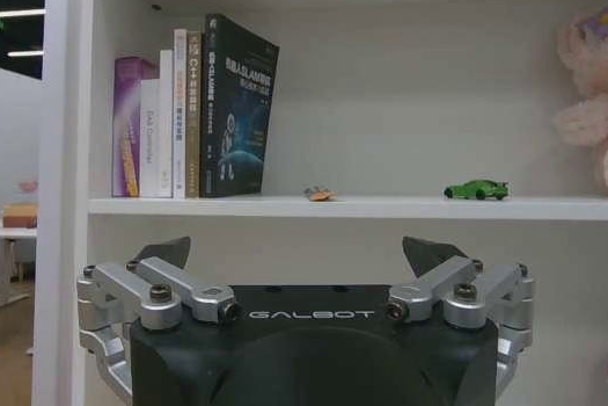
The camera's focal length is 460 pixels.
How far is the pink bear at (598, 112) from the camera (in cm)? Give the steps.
Real span ≈ 24.2 cm
Endpoints: (598, 12), (598, 179)
Span in the image = 179 - 12 = 167 px
Depth = focal length * real span / span in the image = 460 * 24.2 / 167 = 66.7 cm
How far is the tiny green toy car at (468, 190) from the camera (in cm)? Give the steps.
Real span ≈ 7.5 cm
Endpoints: (445, 190), (507, 190)
Span in the image = 507 - 445 = 62 px
Depth = focal length * real span / span in the image = 460 * 7.5 / 62 = 55.6 cm
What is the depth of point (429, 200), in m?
0.584
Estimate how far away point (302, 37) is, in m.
0.801
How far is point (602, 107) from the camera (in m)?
0.603
